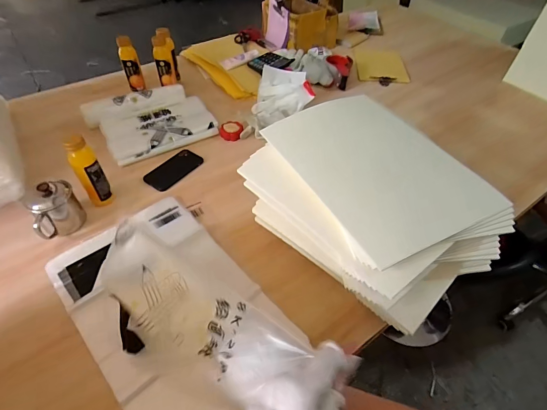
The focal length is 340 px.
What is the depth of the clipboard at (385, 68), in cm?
128.0
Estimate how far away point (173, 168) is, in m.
0.87
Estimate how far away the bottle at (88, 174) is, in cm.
72.4
